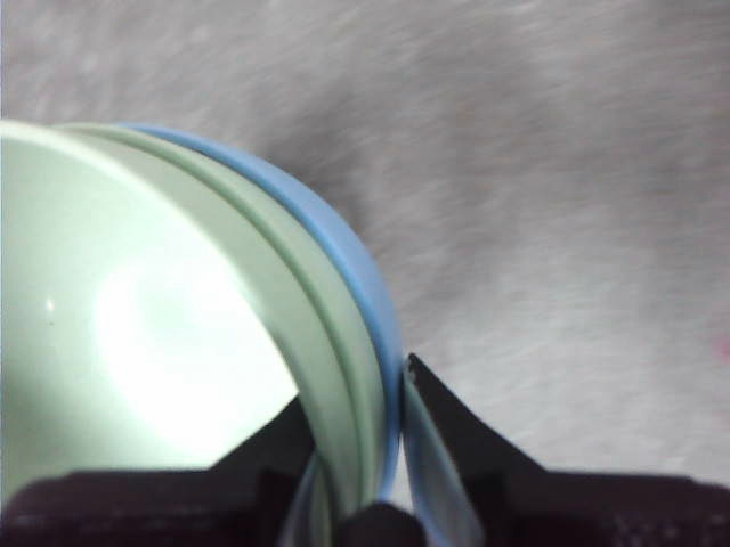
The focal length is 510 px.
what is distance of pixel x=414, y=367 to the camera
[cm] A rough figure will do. 12 centimetres
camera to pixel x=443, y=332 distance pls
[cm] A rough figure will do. 22 centimetres
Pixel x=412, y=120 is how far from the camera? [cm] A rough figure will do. 22 centimetres
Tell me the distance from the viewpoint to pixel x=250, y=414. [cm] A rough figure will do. 16 centimetres
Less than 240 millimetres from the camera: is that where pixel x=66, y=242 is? yes
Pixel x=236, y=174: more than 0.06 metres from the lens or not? yes
